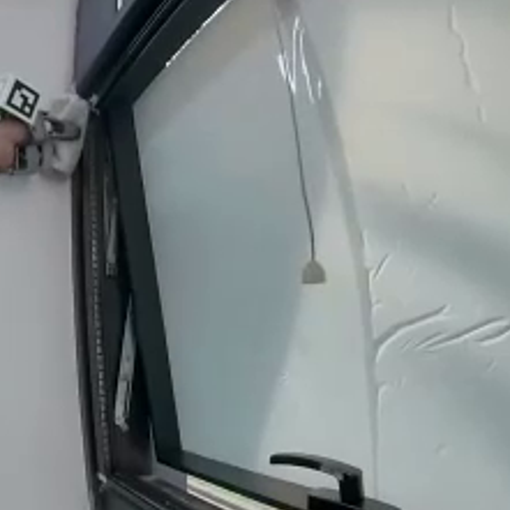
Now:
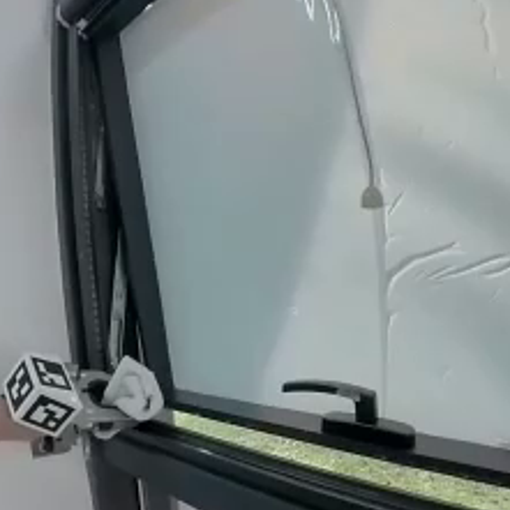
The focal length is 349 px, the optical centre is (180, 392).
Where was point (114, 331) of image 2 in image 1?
[121, 392]
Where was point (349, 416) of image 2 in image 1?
[334, 494]
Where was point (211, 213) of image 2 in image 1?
[209, 281]
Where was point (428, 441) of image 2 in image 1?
out of view
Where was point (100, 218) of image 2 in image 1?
[110, 284]
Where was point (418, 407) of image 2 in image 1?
[405, 490]
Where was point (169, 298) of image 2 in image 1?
[175, 362]
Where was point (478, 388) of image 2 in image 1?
[476, 469]
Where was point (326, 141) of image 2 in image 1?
[310, 206]
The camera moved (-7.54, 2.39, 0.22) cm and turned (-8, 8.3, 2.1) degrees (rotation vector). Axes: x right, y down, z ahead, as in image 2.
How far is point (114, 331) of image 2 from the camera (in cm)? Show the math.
Match in image 1: (121, 392)
Lens distortion: small
With the camera's turn undone = (121, 392) rotated by (8, -8.3, -2.1) degrees = (66, 345)
Shift in x = 66 − 114 = -48 px
Pixels from centre = 66 − 180 = -114 px
Depth = (focal length × move right − pixels from centre × move ahead) ÷ shift = (349 × (-7.54) − (-114) × 0.22) ÷ (-48) = (-2631.46 − (-25.08)) ÷ (-48) = -2606.38 ÷ (-48) = 54.3 cm
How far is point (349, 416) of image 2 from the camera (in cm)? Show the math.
Match in image 1: (334, 494)
Lens distortion: too large to triangulate
Depth ≈ 36.6 cm
